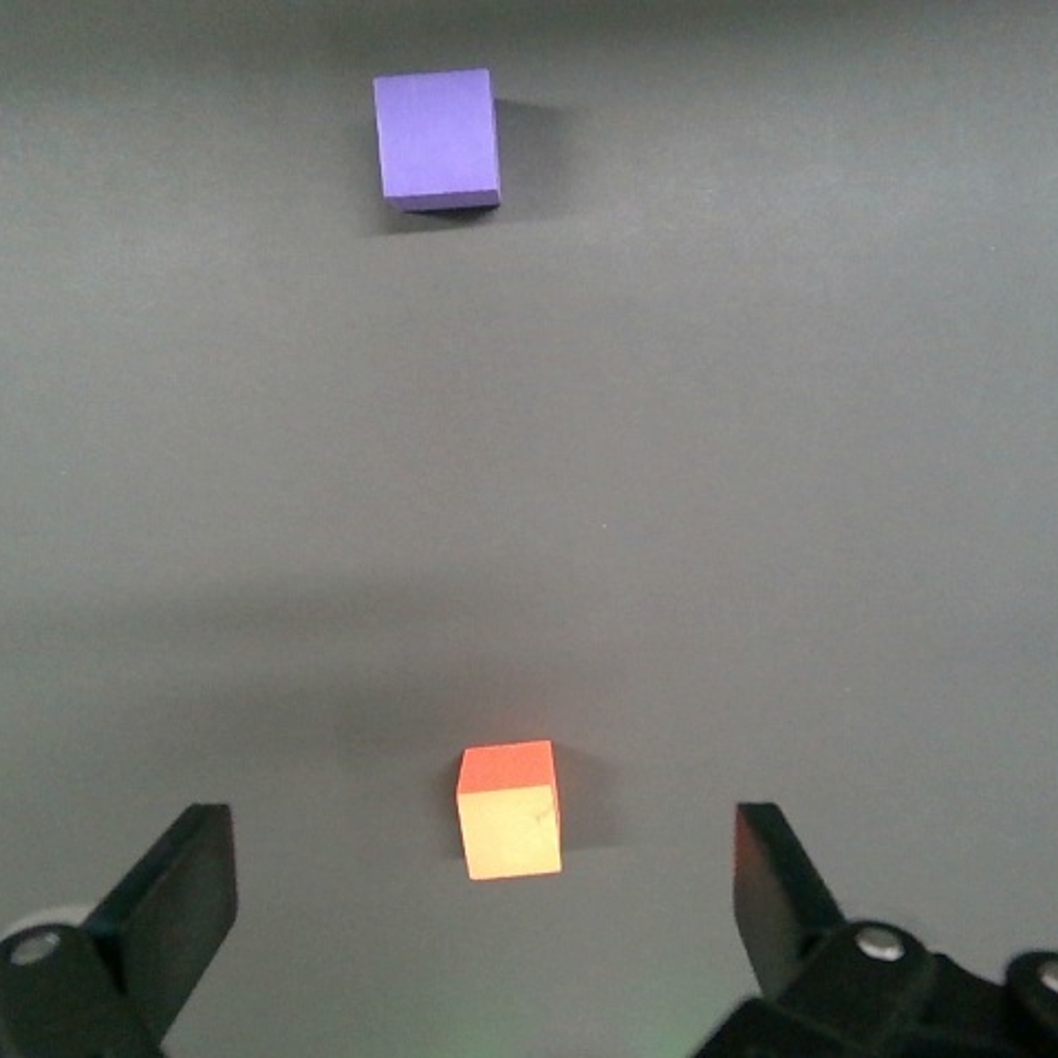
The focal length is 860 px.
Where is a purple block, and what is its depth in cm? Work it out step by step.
Position in the image: (439, 137)
Endpoints: (377, 147), (498, 138)
Size in the image = √((498 − 377)² + (147 − 138)²) = 121 px
Real size ≈ 6.3 cm
Distance = focal length × real size / size in the image = 860 × 6.3 / 121 = 44.8 cm
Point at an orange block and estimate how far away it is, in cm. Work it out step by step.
Position in the image: (512, 812)
Endpoints: (502, 745), (515, 879)
Size in the image = √((515 − 502)² + (879 − 745)²) = 135 px
Real size ≈ 8.5 cm
Distance = focal length × real size / size in the image = 860 × 8.5 / 135 = 54.1 cm
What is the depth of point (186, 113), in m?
0.498
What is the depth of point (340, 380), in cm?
53.1
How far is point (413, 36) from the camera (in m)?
0.487
